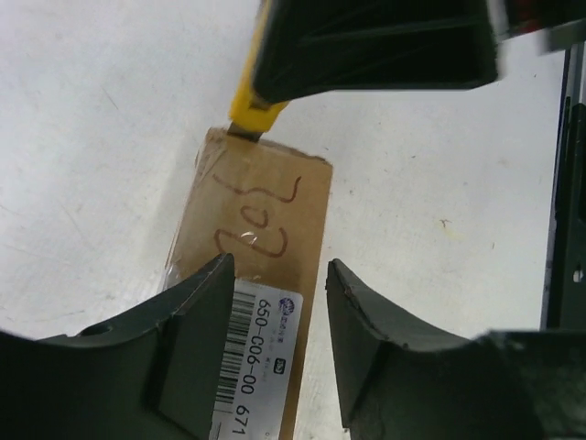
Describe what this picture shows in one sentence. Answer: A yellow and black tool is held with its tip at the far end of a brown cardboard box bearing a white barcode label, on a pale, scuffed surface, with two black gripper fingers in the foreground.
Give me the range from the camera to the yellow utility knife at (249, 105). A rough figure will do. Spell it out. Answer: Six inches
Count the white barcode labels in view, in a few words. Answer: One white label
Which sits in front relative to the camera, the spot at pixel (398, 141) or the spot at pixel (267, 96)? Answer: The spot at pixel (267, 96)
How far apart are the spot at pixel (59, 309) and the yellow utility knife at (249, 105) in real space, point to point? A rough figure will do. Spell it out. Answer: Six inches
What's the depth of the spot at pixel (244, 306) in this frame? A rough figure will do. Spell it out. Answer: Six inches
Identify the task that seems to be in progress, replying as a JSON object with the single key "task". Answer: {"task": "cutting open a cardboard box with a utility knife"}
